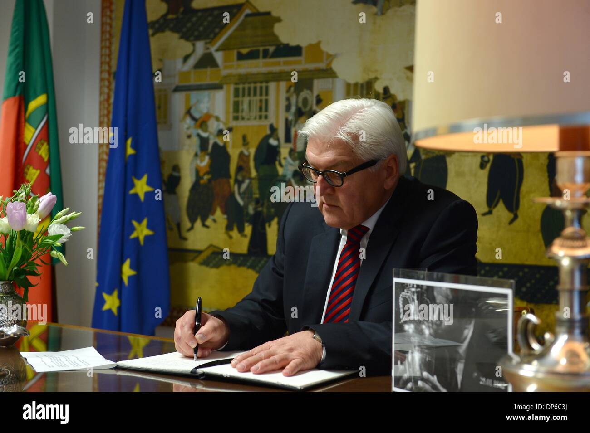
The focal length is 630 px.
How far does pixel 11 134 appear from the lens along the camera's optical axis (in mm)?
4453

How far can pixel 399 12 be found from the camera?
13.4ft

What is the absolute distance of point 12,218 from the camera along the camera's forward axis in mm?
2139

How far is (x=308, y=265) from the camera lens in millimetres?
2525

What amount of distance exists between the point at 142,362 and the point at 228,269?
285cm

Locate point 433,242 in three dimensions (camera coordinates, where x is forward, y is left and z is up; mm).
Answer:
(2256, -495, -93)

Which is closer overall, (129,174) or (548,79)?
(548,79)

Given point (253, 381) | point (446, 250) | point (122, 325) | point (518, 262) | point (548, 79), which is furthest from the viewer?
point (122, 325)

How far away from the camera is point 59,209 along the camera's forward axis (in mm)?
4629

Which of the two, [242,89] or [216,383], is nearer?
[216,383]

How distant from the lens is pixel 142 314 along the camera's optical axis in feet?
15.4

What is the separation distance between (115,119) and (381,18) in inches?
81.4

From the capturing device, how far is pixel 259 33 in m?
4.59

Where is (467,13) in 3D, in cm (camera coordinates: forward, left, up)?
(90, -25, 29)

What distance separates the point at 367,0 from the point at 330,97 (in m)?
0.68

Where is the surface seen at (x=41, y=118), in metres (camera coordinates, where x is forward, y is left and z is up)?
(4.55, 1.83, 0.71)

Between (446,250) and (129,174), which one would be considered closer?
(446,250)

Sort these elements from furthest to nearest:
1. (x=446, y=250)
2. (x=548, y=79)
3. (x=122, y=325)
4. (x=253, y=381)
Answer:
(x=122, y=325), (x=446, y=250), (x=253, y=381), (x=548, y=79)

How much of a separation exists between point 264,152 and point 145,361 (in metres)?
2.81

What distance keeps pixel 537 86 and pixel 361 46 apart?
350 centimetres

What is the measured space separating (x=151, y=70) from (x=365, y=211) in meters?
2.85

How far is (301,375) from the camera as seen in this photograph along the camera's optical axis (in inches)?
65.9

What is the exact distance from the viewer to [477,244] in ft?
13.0
